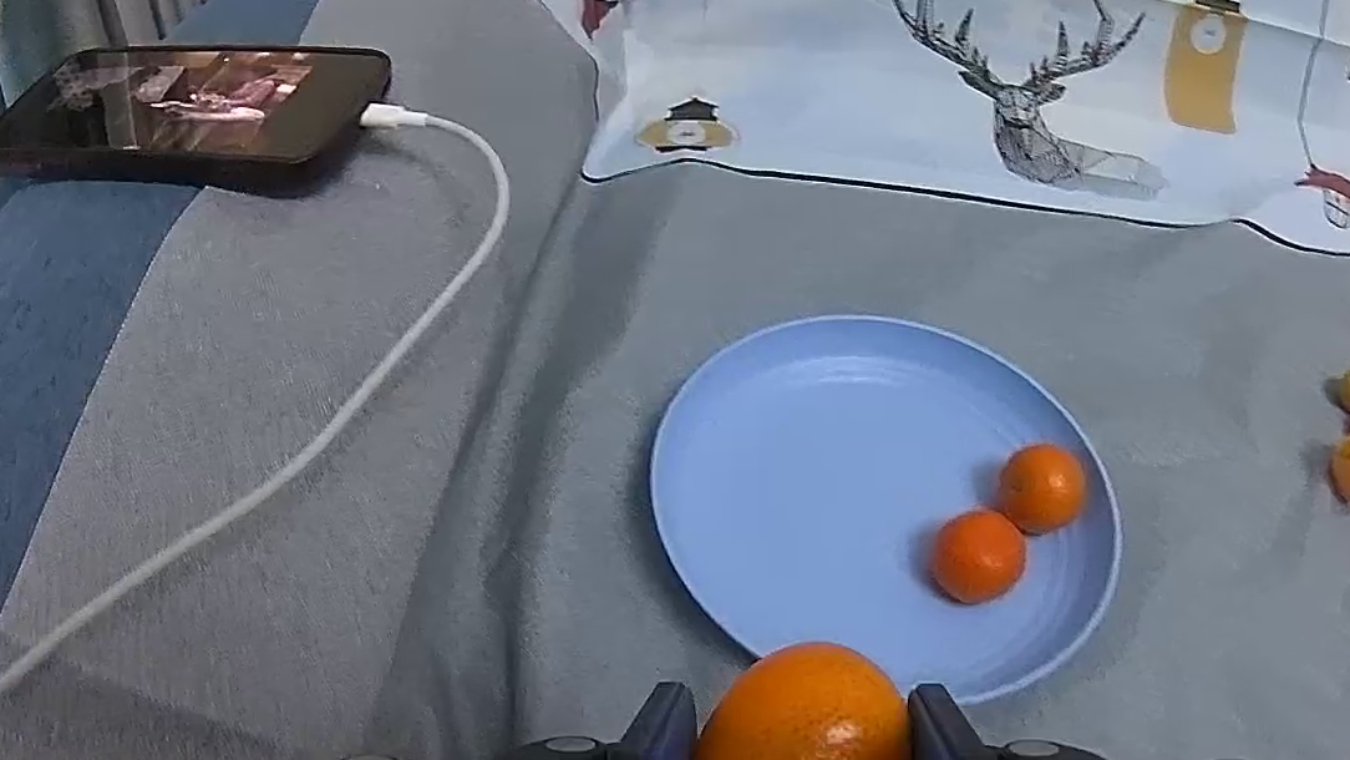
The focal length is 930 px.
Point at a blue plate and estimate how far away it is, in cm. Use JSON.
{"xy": [813, 457], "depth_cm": 40.1}
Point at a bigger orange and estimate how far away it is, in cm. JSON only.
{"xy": [806, 750], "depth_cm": 12.9}
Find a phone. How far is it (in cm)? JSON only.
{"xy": [197, 115], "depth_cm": 24.6}
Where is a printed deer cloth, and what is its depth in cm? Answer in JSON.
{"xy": [1000, 25], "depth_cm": 60.9}
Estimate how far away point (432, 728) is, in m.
0.291
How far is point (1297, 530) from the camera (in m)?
0.420
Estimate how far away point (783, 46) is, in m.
0.614
